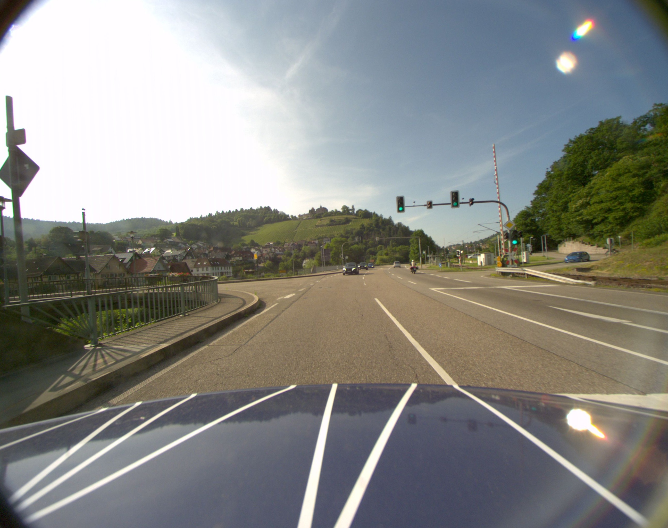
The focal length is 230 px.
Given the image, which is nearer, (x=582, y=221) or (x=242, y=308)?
(x=242, y=308)

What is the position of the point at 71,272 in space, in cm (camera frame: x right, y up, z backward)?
(-6313, -130, -5616)

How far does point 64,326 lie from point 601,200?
70695 mm

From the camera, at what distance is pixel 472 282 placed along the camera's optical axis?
64.4 ft

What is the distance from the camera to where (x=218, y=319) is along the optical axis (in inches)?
268

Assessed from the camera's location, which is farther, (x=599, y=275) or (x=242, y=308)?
(x=599, y=275)

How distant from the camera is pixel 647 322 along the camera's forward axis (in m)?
6.36

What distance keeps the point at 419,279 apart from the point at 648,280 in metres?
15.8

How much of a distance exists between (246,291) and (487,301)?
1376 centimetres

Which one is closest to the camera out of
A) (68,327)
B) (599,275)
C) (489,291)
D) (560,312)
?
(68,327)

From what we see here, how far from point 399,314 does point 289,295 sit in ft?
21.2

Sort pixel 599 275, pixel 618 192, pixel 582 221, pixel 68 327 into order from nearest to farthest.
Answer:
pixel 68 327 < pixel 599 275 < pixel 618 192 < pixel 582 221

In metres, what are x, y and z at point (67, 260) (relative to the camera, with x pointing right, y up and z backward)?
(-66.06, 1.58, -57.92)

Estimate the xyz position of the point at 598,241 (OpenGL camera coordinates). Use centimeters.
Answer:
(5585, 527, -4984)

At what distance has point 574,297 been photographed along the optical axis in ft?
34.4

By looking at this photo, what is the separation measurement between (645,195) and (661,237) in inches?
1253

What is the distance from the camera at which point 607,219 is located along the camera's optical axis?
44.1 m

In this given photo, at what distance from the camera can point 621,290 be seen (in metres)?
12.7

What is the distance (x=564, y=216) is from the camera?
6001 centimetres

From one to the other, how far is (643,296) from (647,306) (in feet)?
15.5

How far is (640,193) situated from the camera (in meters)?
42.3

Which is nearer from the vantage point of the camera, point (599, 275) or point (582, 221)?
point (599, 275)

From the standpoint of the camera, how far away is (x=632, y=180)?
4358 centimetres
